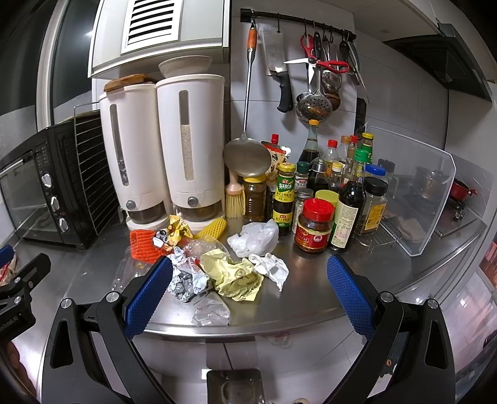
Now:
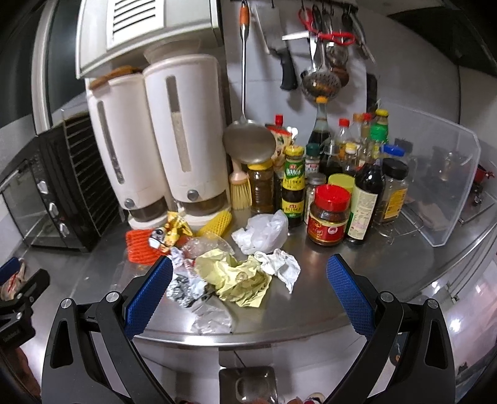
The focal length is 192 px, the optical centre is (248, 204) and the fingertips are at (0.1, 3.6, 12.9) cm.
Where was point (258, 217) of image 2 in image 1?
[252, 225]
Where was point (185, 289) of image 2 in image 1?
[186, 285]
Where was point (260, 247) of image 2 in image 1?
[254, 250]
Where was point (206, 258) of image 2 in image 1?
[209, 255]
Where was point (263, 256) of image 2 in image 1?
[256, 258]
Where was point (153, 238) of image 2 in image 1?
[157, 237]
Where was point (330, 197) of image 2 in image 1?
[317, 209]
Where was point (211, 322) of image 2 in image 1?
[211, 313]
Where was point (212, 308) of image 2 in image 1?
[212, 301]
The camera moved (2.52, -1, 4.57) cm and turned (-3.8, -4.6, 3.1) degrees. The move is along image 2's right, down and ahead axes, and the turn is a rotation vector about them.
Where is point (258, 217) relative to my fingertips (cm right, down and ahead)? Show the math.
Match in image 1: (252, 225)
Lens distortion: small
Corrected for the turn = (252, 225) rotated by (3.8, 4.6, -3.1) degrees = (268, 212)
Shift in x = 268 − 258 = 10 px
Pixels from centre = 268 − 248 = 20 px
Depth = (focal length × move right − pixels from centre × move ahead) ÷ shift = (192 × 2.52 − 20 × 4.57) ÷ 10 = (483.84 − 91.4) ÷ 10 = 392.44 ÷ 10 = 39.2 cm
Right of the camera ≈ 2.2 cm
Down from the camera ≈ 2.8 cm
Offset = (right, down, depth) − fingertips = (2.2, 2.8, 39.2) − (0.1, 3.6, 12.9) = (2.1, -0.8, 26.3) cm
Between the fingers? no
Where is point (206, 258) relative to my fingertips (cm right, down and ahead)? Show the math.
Match in image 1: (209, 255)
Lens distortion: small
Corrected for the turn = (209, 255) rotated by (3.8, 4.6, -3.1) degrees = (228, 243)
Shift in x = 228 − 206 = 22 px
Pixels from centre = 228 − 248 = -20 px
Depth = (focal length × move right − pixels from centre × move ahead) ÷ shift = (192 × 2.52 − (-20) × 4.57) ÷ 22 = (483.84 − (-91.4)) ÷ 22 = 575.24 ÷ 22 = 26.1 cm
Right of the camera ≈ -5.9 cm
Down from the camera ≈ 7.7 cm
Offset = (right, down, depth) − fingertips = (-5.9, 7.7, 26.1) − (0.1, 3.6, 12.9) = (-6.0, 4.1, 13.2) cm
Between the fingers? no
